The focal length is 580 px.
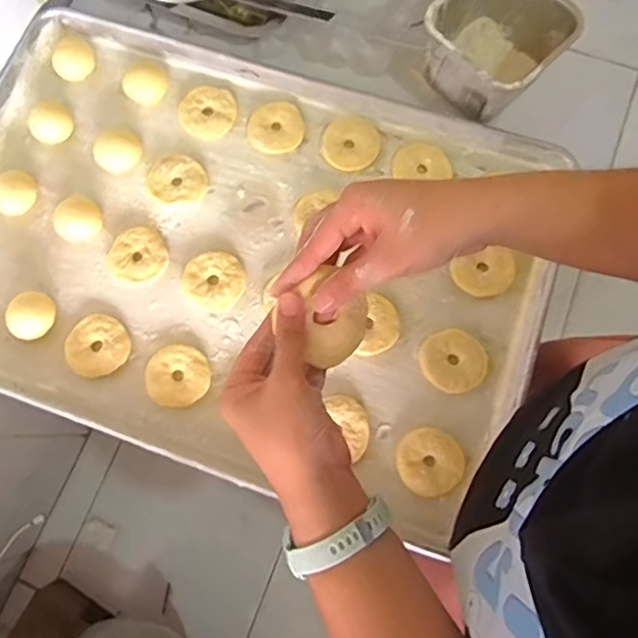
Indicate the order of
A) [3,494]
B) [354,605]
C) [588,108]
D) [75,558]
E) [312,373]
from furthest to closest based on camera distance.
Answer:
[588,108] > [75,558] > [3,494] > [312,373] > [354,605]

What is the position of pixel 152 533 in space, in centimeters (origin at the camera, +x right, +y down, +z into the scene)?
(-34.5, 43.8, 121.4)

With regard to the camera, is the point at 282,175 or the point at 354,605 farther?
the point at 282,175

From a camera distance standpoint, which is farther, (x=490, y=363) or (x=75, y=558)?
(x=75, y=558)

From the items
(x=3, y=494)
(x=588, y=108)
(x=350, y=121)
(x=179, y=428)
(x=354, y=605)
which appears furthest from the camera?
(x=588, y=108)

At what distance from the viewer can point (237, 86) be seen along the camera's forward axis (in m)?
0.61

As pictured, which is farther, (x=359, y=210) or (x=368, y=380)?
(x=368, y=380)

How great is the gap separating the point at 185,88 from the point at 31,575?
1033 mm

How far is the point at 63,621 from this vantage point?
1029 millimetres

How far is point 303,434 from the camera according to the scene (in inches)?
13.41

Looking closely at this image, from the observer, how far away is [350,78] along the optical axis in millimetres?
625

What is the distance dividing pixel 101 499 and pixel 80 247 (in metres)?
0.80

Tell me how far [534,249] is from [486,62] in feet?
1.21

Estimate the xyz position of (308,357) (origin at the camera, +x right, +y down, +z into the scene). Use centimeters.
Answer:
(-0.7, 2.4, 38.2)

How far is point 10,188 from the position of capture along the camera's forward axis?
0.56 meters

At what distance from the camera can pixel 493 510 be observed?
35.8cm

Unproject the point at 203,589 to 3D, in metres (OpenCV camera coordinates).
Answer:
(-0.236, 0.543, 1.204)

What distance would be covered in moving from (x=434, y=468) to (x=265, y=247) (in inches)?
10.31

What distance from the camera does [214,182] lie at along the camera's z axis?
0.59m

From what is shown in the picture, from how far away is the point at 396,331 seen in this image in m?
0.55

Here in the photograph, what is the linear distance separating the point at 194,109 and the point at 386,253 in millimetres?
364

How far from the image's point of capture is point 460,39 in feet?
2.00

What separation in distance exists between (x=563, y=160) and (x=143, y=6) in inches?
19.20
